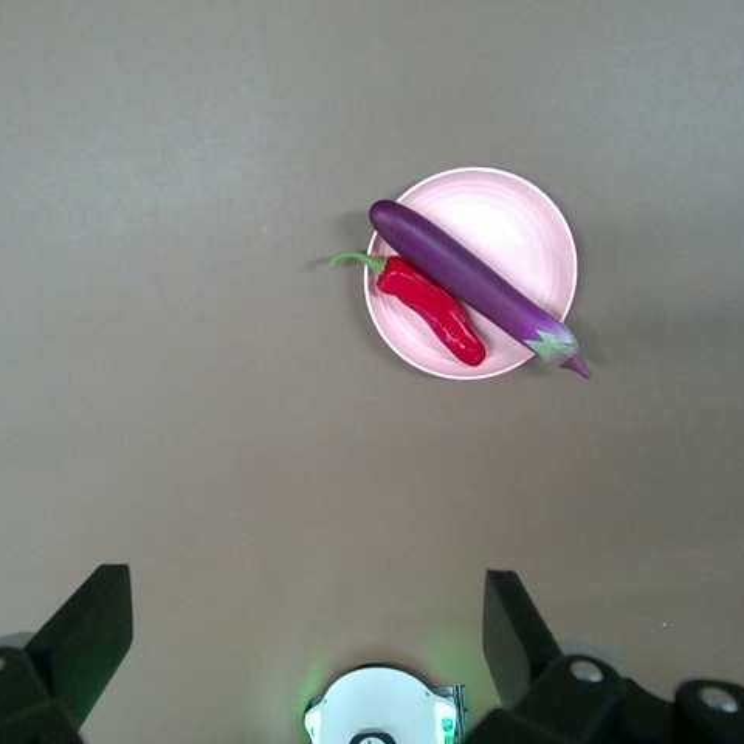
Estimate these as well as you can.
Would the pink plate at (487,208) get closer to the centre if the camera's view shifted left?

no

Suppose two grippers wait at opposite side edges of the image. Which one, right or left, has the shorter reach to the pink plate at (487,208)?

right

